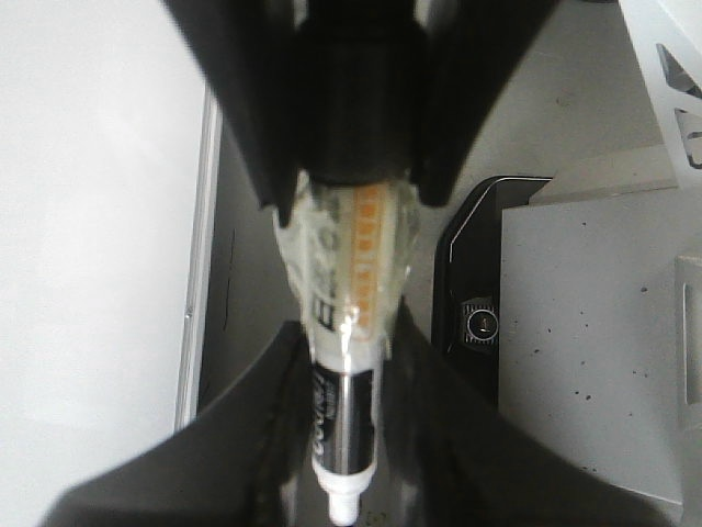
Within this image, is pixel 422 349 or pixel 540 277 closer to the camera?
pixel 422 349

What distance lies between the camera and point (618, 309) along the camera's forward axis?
0.579 m

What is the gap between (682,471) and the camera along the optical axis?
47.8 cm

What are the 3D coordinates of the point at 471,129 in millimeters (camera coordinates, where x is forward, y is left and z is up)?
(75, -17, 15)

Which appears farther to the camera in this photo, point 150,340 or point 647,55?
point 647,55

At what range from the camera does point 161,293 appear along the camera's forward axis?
0.374 m

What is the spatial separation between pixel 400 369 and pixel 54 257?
10.94 inches

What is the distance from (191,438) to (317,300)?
0.113ft

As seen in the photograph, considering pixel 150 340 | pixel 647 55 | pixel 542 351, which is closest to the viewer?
pixel 150 340

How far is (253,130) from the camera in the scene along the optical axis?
70mm

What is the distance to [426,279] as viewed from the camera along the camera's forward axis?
3.506 feet

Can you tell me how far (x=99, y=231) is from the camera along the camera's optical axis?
33.5cm

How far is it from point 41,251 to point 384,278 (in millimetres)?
277

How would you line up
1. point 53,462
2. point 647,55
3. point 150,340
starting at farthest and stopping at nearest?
point 647,55 → point 150,340 → point 53,462

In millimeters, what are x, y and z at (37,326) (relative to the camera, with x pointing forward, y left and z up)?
(303, 175, -49)

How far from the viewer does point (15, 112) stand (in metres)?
0.295

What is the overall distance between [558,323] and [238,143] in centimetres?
68.0

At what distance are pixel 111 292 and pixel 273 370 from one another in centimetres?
28.4

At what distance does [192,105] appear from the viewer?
15.75 inches

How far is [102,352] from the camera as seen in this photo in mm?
336

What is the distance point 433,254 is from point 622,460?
566 mm

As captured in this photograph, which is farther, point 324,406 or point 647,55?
point 647,55

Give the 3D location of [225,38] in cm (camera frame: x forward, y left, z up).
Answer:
(6.0, 1.4, 2.2)
